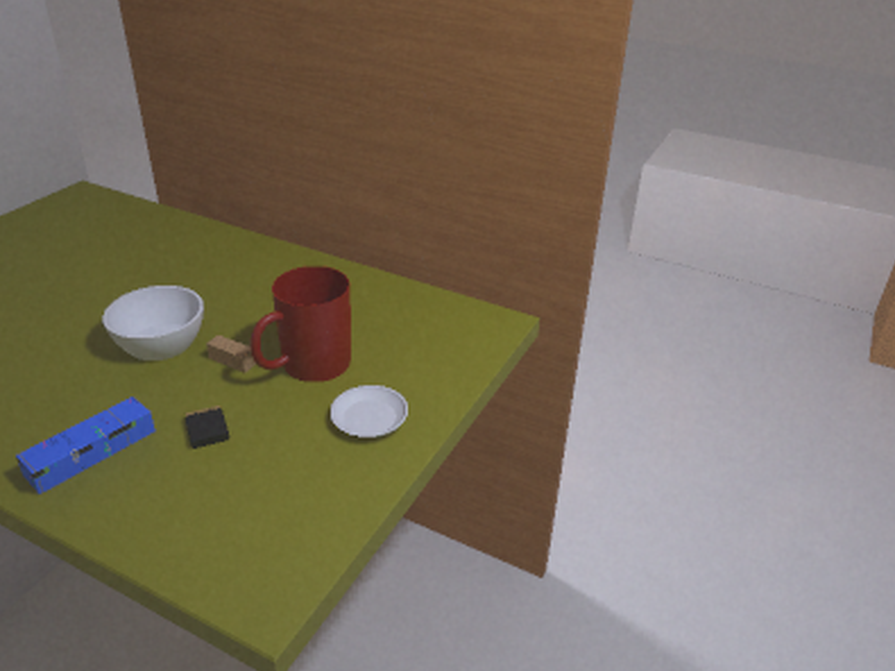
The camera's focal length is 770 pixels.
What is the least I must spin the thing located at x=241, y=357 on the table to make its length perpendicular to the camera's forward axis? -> approx. 29°
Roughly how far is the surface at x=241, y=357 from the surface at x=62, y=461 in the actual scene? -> approx. 204 millimetres
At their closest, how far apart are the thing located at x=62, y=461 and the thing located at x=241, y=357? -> approx. 108 millimetres
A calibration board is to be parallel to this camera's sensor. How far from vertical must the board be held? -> approx. 35°
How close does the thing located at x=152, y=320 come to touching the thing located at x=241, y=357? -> approx. 20 millimetres
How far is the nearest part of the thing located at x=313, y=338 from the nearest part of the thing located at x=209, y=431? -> approx. 55 millimetres
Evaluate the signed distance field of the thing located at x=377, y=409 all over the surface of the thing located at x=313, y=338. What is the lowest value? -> approx. 38 millimetres
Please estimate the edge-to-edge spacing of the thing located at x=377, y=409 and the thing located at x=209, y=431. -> approx. 99 millimetres
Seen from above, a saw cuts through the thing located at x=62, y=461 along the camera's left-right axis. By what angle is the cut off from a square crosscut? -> approx. 41°
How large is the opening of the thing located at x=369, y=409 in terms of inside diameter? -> approx. 74 millimetres
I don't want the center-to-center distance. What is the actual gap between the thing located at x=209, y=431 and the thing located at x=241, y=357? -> approx. 62 millimetres
